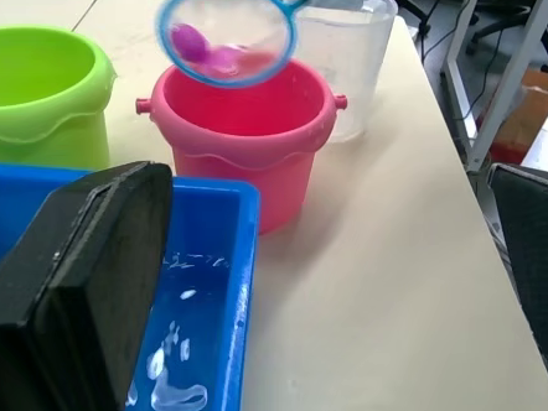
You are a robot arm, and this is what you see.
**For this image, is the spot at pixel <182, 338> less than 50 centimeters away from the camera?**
Yes.

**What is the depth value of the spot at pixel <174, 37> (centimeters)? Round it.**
30 centimeters.

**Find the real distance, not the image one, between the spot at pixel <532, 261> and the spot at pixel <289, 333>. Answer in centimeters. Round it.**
21 centimeters.

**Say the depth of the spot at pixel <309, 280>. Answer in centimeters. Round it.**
31 centimeters.

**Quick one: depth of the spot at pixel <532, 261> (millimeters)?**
82 millimeters.

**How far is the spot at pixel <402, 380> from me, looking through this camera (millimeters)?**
262 millimeters.

